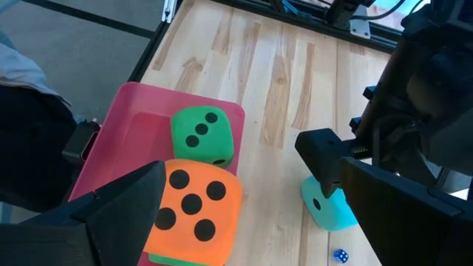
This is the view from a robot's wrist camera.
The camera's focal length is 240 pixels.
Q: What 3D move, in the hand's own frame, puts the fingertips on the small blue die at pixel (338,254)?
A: Right: 14.0 cm, down: 23.3 cm and forward: 16.7 cm.
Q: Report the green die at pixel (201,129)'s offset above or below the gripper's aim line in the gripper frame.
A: Down: 5.2 cm.
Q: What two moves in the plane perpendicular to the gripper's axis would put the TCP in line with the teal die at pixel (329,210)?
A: Right: 11.4 cm and down: 15.3 cm.
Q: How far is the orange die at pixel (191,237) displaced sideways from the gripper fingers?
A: Left: 4.5 cm.
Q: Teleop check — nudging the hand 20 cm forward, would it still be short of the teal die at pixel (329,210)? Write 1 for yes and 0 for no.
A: 0
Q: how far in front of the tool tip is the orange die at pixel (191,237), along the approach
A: 5.0 cm.
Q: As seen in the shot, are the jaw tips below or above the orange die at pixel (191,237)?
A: Above.
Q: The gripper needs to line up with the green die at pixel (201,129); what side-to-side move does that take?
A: Left: 5.5 cm.
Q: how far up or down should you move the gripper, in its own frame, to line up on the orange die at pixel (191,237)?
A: Down: 8.6 cm.
